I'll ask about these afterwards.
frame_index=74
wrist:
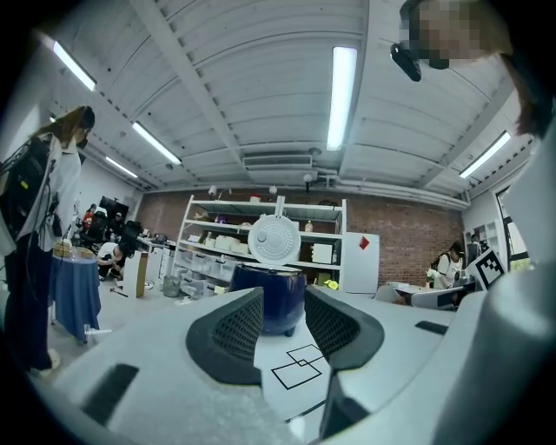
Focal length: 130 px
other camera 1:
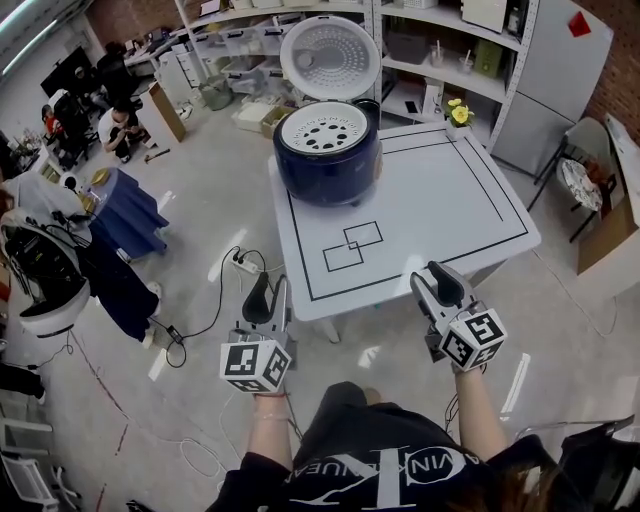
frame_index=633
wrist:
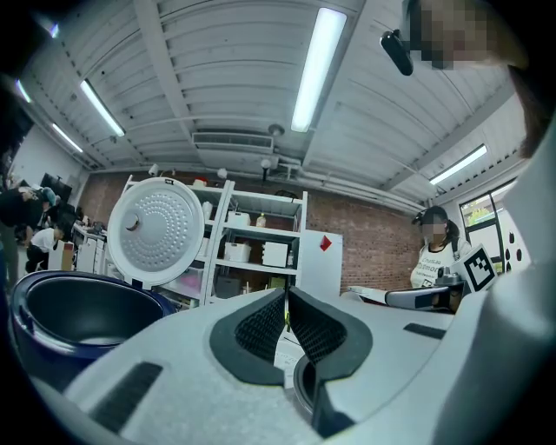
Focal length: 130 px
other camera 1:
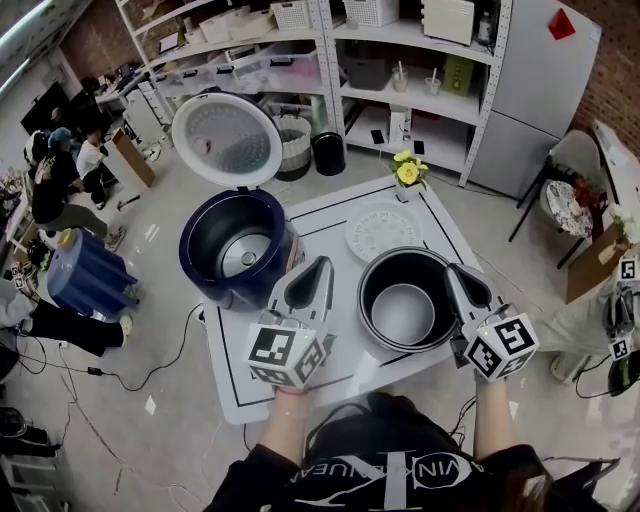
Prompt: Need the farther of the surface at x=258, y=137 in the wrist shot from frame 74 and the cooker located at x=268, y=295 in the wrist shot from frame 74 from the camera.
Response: The surface at x=258, y=137 in the wrist shot from frame 74

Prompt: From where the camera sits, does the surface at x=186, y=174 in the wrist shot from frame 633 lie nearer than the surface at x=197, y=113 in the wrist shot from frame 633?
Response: Nope

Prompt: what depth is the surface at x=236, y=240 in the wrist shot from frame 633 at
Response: 188 centimetres

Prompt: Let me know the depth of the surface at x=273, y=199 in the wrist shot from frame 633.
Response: 151 centimetres

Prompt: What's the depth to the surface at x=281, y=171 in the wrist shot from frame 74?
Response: 221 centimetres

